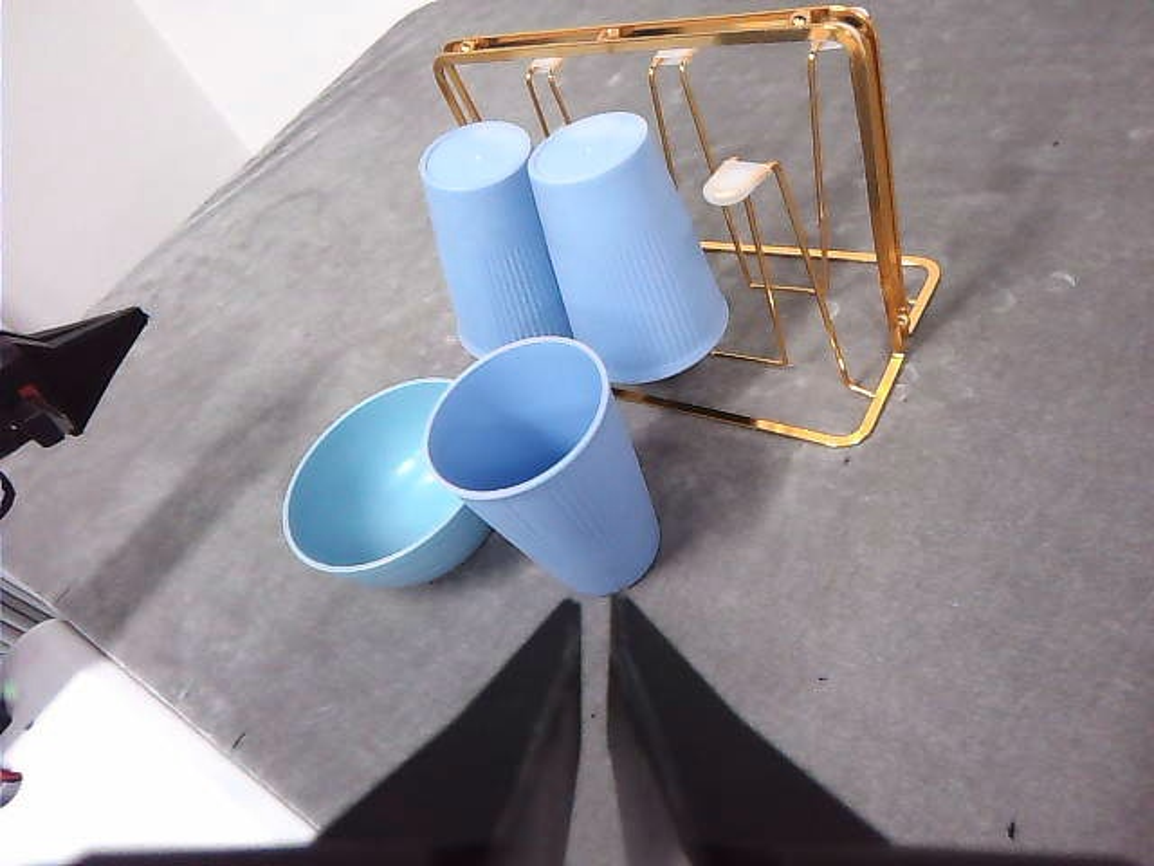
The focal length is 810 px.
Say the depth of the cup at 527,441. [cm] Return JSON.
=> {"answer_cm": 37.8}
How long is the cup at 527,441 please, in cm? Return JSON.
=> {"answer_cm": 11.8}
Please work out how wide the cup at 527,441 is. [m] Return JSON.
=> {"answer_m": 0.071}
